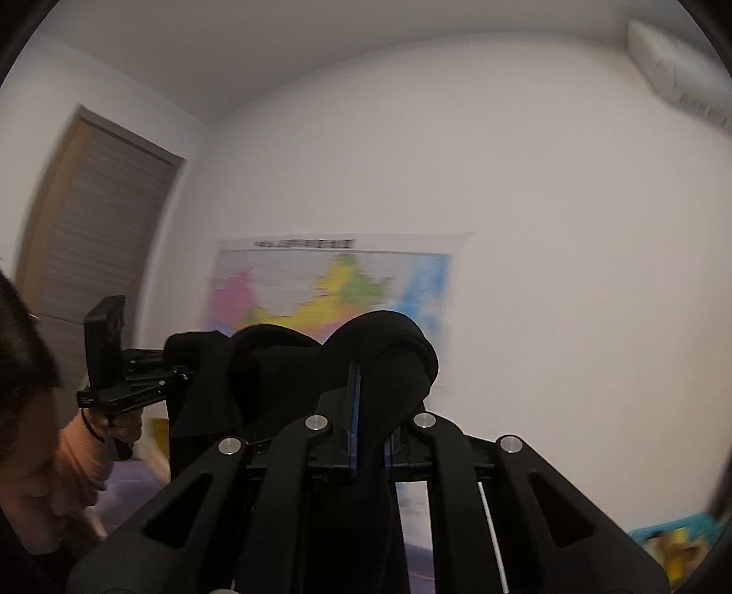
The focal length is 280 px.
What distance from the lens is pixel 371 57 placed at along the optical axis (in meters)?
0.92

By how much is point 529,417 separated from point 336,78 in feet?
4.63

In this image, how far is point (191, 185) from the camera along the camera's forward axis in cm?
137.9

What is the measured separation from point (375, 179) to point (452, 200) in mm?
238

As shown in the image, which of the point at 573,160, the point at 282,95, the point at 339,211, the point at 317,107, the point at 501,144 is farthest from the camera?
the point at 282,95

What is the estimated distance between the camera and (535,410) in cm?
45.3

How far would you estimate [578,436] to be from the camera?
39.2 centimetres

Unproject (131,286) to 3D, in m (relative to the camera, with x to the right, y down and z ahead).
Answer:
(-1.365, -0.068, 1.209)

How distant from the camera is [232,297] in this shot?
3.029ft

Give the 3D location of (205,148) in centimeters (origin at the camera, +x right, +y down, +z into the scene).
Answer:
(-106.8, -99.6, 144.5)

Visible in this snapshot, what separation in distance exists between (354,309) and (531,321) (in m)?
0.41

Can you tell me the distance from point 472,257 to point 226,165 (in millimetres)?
1282

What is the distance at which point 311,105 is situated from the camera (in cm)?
99.8

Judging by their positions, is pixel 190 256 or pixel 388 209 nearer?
pixel 388 209

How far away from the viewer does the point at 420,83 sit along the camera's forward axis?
763 mm

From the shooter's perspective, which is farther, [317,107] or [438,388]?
[317,107]

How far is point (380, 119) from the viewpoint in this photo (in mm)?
799
